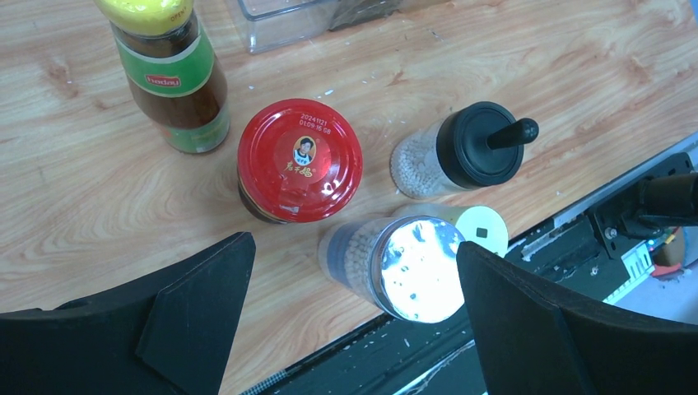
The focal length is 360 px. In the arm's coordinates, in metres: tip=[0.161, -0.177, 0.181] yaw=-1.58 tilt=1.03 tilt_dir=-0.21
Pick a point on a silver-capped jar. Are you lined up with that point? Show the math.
Silver-capped jar: at (386, 257)
Where the gripper would land if lowered straight down: (294, 244)
Offset right in the picture ≈ 0.026 m
Offset up in the picture ≈ -0.006 m
Picture right, in the arm's axes = (cos(yaw), sin(yaw)) = (cos(-1.58), sin(-1.58)) = (-0.009, -1.000)
Picture up, in the arm's axes = (-sin(yaw), cos(yaw)) = (1.000, -0.009)
Move = offset right × picture right + offset up × picture up = 0.026 × (-0.009, -1.000) + (-0.006) × (1.000, -0.009) = (-0.006, -0.026) m
New position = tip + move = (0.161, -0.177) + (-0.006, -0.026) = (0.155, -0.203) m
Length of the move = √((-0.006)² + (-0.026)²) = 0.027 m
Lined up (within 0.02 m)? 0.027 ≥ 0.02, so no
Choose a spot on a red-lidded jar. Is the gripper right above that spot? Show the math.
Red-lidded jar: at (299, 148)
Where the gripper would land if lowered straight down: (294, 244)
Offset right in the picture ≈ -0.018 m
Offset up in the picture ≈ 0.049 m
Picture right, in the arm's axes = (cos(yaw), sin(yaw)) = (cos(-1.58), sin(-1.58)) = (-0.009, -1.000)
Picture up, in the arm's axes = (-sin(yaw), cos(yaw)) = (1.000, -0.009)
Move = offset right × picture right + offset up × picture up = -0.018 × (-0.009, -1.000) + 0.049 × (1.000, -0.009) = (0.049, 0.018) m
New position = tip + move = (0.161, -0.177) + (0.049, 0.018) = (0.210, -0.159) m
Length of the move = √(0.049² + 0.018²) = 0.052 m
Lined up (within 0.02 m)? 0.052 ≥ 0.02, so no
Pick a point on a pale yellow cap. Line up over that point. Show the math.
Pale yellow cap: at (144, 16)
Where the gripper would land if lowered straight down: (294, 244)
Offset right in the picture ≈ -0.081 m
Offset up in the picture ≈ 0.075 m
Picture right, in the arm's axes = (cos(yaw), sin(yaw)) = (cos(-1.58), sin(-1.58)) = (-0.009, -1.000)
Picture up, in the arm's axes = (-sin(yaw), cos(yaw)) = (1.000, -0.009)
Move = offset right × picture right + offset up × picture up = -0.081 × (-0.009, -1.000) + 0.075 × (1.000, -0.009) = (0.076, 0.080) m
New position = tip + move = (0.161, -0.177) + (0.076, 0.080) = (0.237, -0.097) m
Length of the move = √(0.076² + 0.080²) = 0.110 m
Lined up to begin with (within 0.02 m)? 0.110 ≥ 0.02, so no
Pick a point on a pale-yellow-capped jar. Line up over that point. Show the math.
Pale-yellow-capped jar: at (178, 85)
Where the gripper would land if lowered straight down: (294, 244)
Offset right in the picture ≈ -0.078 m
Offset up in the picture ≈ 0.073 m
Picture right, in the arm's axes = (cos(yaw), sin(yaw)) = (cos(-1.58), sin(-1.58)) = (-0.009, -1.000)
Picture up, in the arm's axes = (-sin(yaw), cos(yaw)) = (1.000, -0.009)
Move = offset right × picture right + offset up × picture up = -0.078 × (-0.009, -1.000) + 0.073 × (1.000, -0.009) = (0.074, 0.077) m
New position = tip + move = (0.161, -0.177) + (0.074, 0.077) = (0.235, -0.100) m
Length of the move = √(0.074² + 0.077²) = 0.107 m
Lined up to begin with (within 0.02 m)? 0.107 ≥ 0.02, so no
